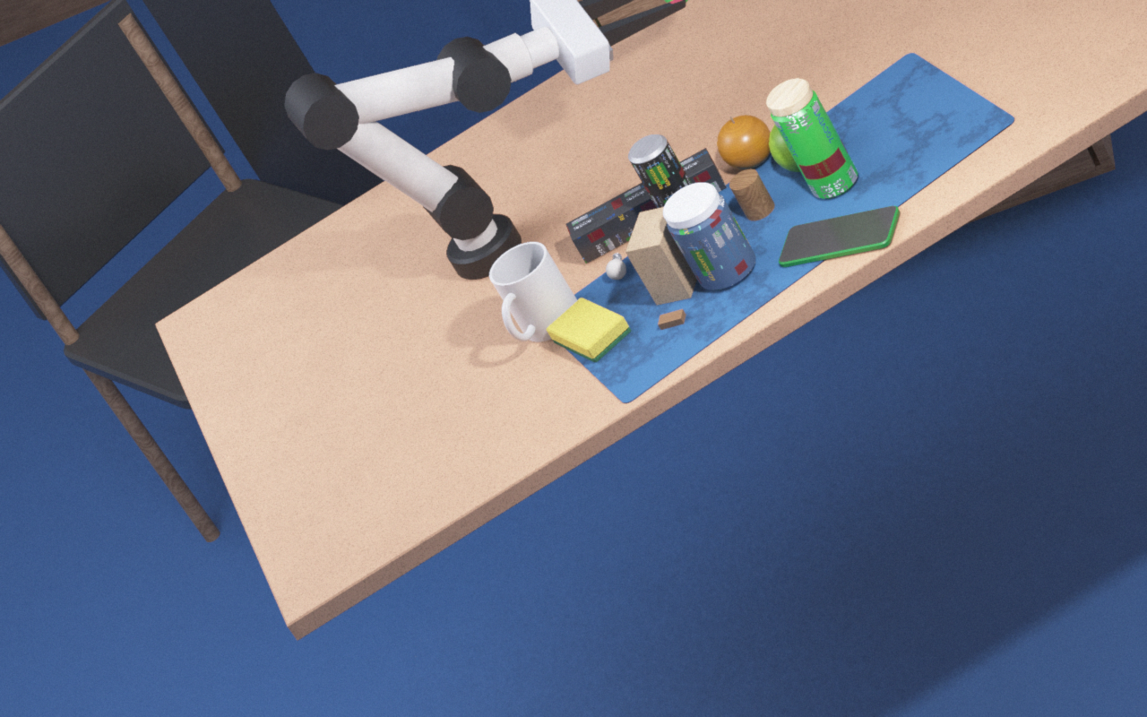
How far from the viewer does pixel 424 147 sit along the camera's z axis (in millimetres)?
6704

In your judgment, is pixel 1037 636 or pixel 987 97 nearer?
pixel 987 97

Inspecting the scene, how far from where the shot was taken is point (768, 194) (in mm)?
4432

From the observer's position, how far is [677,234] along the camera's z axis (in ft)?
14.14

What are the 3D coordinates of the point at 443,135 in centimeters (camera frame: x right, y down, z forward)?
(-24.3, -41.6, 670.4)

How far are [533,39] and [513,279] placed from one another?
12.14 inches

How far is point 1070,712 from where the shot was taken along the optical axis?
4774mm

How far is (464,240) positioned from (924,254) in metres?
1.30

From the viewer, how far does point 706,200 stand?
4.30m

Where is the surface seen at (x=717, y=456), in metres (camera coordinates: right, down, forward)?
(0.223, 0.152, 5.560)

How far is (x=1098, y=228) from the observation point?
18.202ft

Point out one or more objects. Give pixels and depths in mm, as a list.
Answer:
- sponge (588, 330): 4379 mm
- cylinder (752, 194): 4413 mm

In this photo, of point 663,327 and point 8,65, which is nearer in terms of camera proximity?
point 663,327

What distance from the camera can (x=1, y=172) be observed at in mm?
5656

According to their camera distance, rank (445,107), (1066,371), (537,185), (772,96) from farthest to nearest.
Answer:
(445,107) → (1066,371) → (537,185) → (772,96)

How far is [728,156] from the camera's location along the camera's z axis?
4.50m

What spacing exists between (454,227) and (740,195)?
39.5cm

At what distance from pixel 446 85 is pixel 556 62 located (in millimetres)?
2237
